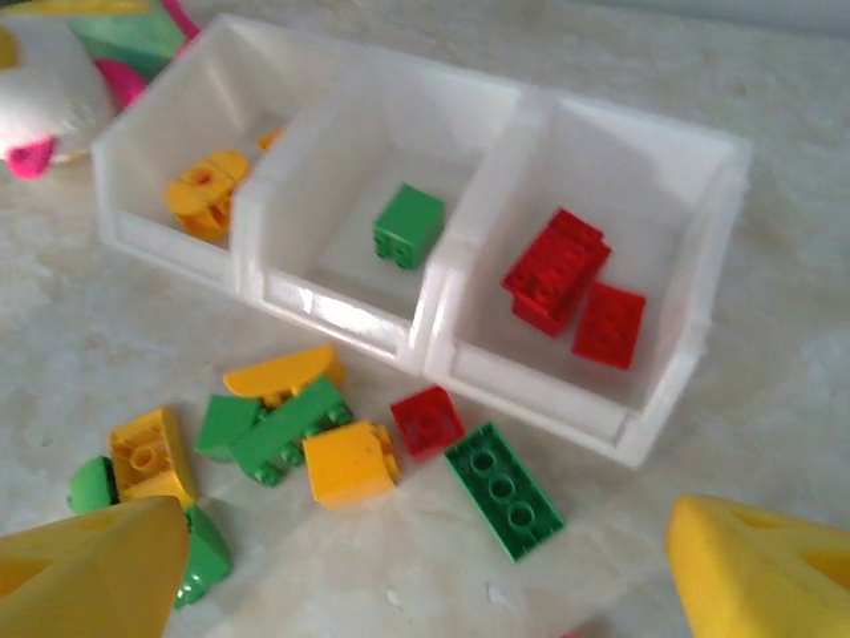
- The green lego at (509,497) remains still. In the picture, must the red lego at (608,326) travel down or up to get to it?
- down
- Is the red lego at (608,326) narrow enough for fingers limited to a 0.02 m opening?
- no
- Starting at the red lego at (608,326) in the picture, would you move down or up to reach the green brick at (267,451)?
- down
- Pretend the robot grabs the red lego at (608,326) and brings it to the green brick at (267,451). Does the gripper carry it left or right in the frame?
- left
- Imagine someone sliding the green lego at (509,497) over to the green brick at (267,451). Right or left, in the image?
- left
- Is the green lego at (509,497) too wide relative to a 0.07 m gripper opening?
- no
